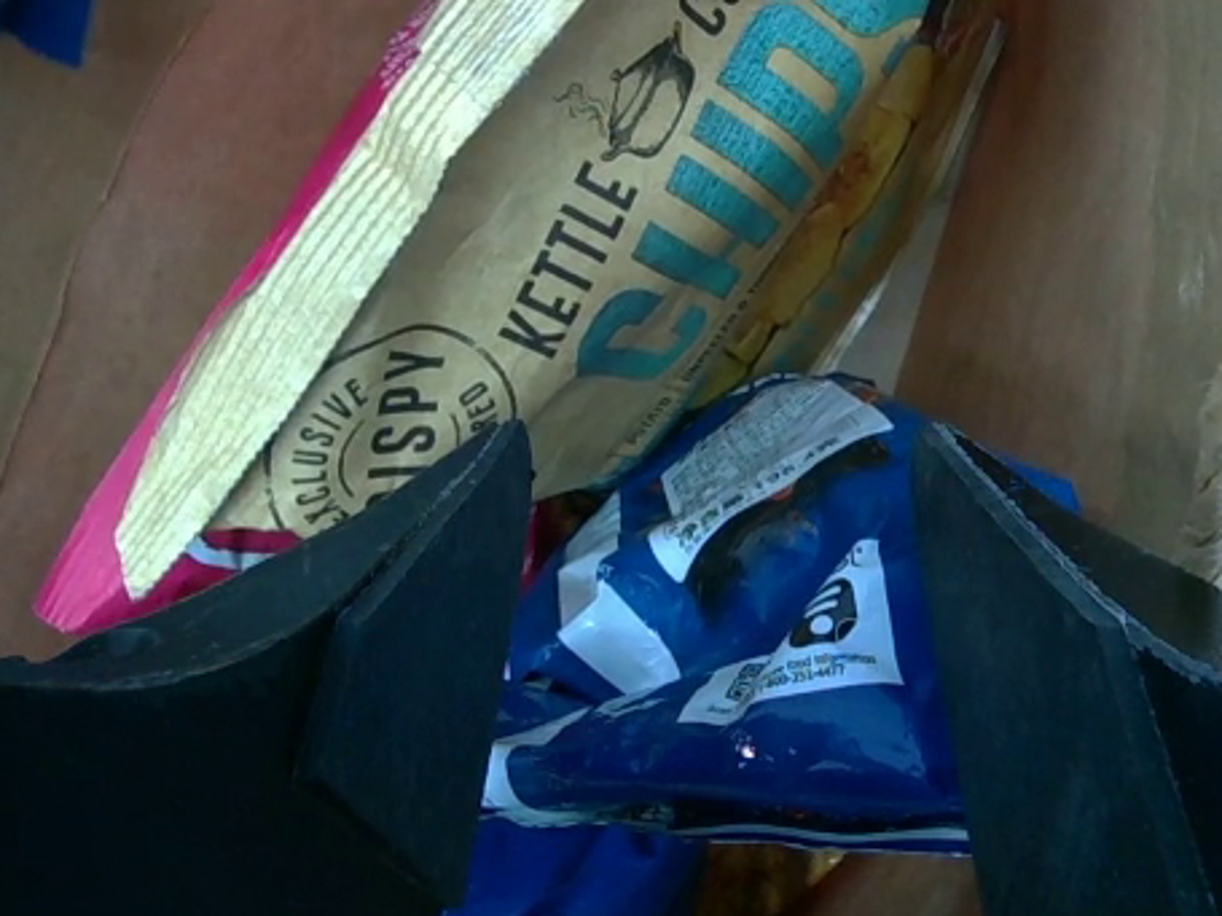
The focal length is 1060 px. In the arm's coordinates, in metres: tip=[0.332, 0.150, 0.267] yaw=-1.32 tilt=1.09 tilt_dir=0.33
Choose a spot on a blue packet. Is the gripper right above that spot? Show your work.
Blue packet: at (731, 659)
Going straight down, the gripper lands at: (755, 470)
Offset right in the image ~ -0.002 m
Offset up in the image ~ -0.032 m
Image right, in the arm's axes = (cos(yaw), sin(yaw)) = (cos(-1.32), sin(-1.32)) = (0.248, -0.969)
Image up, in the arm's axes = (-sin(yaw), cos(yaw)) = (0.969, 0.248)
Move = offset right * image right + offset up * image up = -0.002 * (0.248, -0.969) + (-0.032) * (0.969, 0.248) = (-0.032, -0.006) m
New position = tip + move = (0.332, 0.150) + (-0.032, -0.006) = (0.300, 0.144) m
Distance to move = sqrt((-0.032)**2 + (-0.006)**2) = 0.033 m
Lined up (within 0.02 m)? 0.033 >= 0.02, so no
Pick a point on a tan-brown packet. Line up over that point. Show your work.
Tan-brown packet: at (653, 173)
Going straight down, the gripper lands at: (755, 470)
Offset right in the image ~ -0.015 m
Offset up in the image ~ 0.049 m
Image right, in the arm's axes = (cos(yaw), sin(yaw)) = (cos(-1.32), sin(-1.32)) = (0.248, -0.969)
Image up, in the arm's axes = (-sin(yaw), cos(yaw)) = (0.969, 0.248)
Move = offset right * image right + offset up * image up = -0.015 * (0.248, -0.969) + 0.049 * (0.969, 0.248) = (0.044, 0.027) m
New position = tip + move = (0.332, 0.150) + (0.044, 0.027) = (0.376, 0.177) m
Distance to move = sqrt(0.044**2 + 0.027**2) = 0.052 m
Lined up before the move (within 0.02 m)? 0.052 >= 0.02, so no
